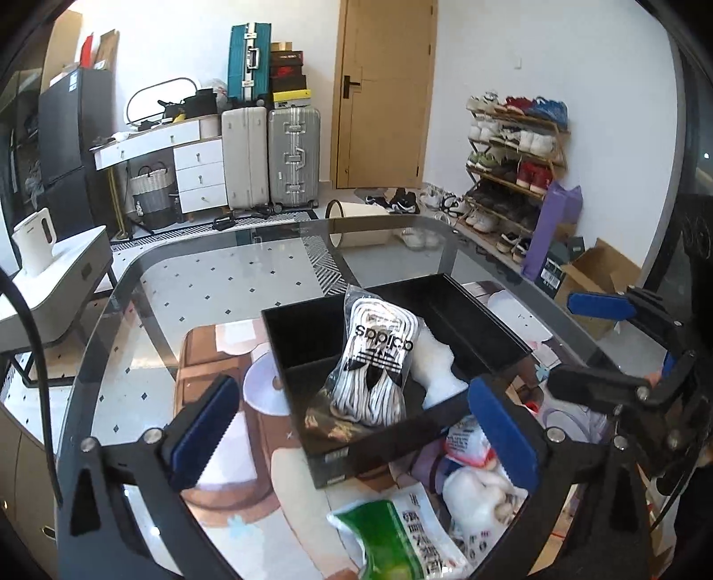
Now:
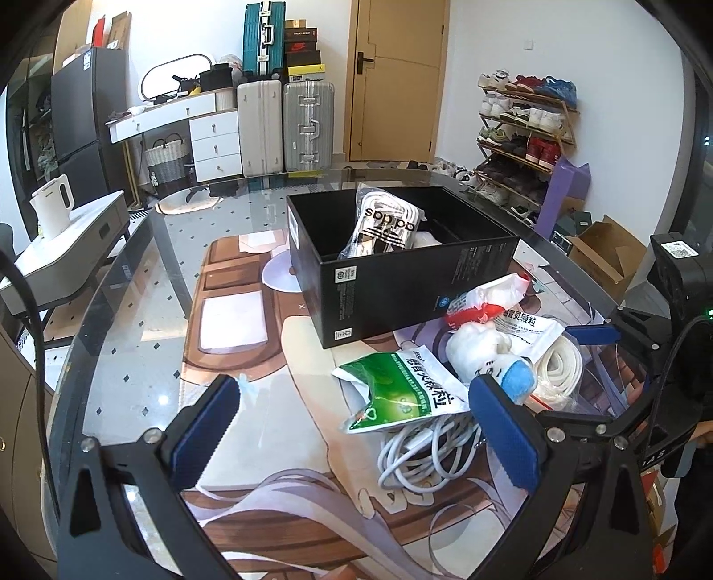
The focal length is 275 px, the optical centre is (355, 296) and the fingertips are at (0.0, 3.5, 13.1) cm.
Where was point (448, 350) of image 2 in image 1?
[445, 494]
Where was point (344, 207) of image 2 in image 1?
[329, 314]
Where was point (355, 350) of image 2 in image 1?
[350, 491]
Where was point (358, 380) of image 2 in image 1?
[355, 535]
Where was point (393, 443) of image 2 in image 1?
out of view
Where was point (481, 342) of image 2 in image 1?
[479, 506]
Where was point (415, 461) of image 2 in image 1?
out of view
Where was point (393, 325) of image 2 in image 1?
[388, 458]
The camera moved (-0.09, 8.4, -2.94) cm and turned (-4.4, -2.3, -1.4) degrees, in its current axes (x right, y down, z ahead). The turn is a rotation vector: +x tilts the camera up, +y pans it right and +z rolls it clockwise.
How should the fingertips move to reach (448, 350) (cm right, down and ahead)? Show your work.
In image 1: (445, 494)
Lens distortion: too large to triangulate
Estimated depth ≈ 16.8 cm
Right of the camera ≈ 6.1 cm
Down from the camera ≈ 3.5 cm
Offset = (right, down, depth) - fingertips = (6.1, 3.5, 16.8) - (0.0, 3.5, 13.1) = (6.1, 0.0, 3.7) cm
If I closed now, would that point be between the fingertips? no
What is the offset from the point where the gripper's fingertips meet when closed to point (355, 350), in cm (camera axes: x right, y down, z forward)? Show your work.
In image 1: (350, 491)
Lens distortion: too large to triangulate
Estimated depth ≈ 19.8 cm
Right of the camera = (x - centre x) · depth / focal length = (355 - 355) · 19.8 / 275 = 0.0 cm
Down from the camera = (y - centre y) · depth / focal length = (350 - 296) · 19.8 / 275 = 3.9 cm
Offset = (right, down, depth) - fingertips = (0.0, 3.9, 19.8) - (0.0, 3.5, 13.1) = (0.0, 0.4, 6.7) cm
If I closed now, would that point be between the fingertips? no
